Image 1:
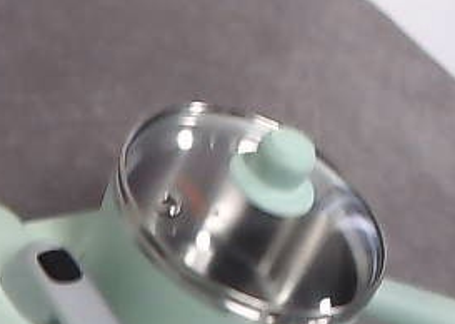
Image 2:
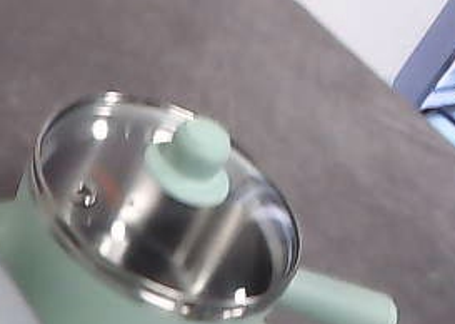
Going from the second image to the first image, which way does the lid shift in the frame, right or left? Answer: Right.
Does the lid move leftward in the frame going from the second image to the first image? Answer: No.
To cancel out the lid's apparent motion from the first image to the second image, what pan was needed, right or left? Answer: Left.
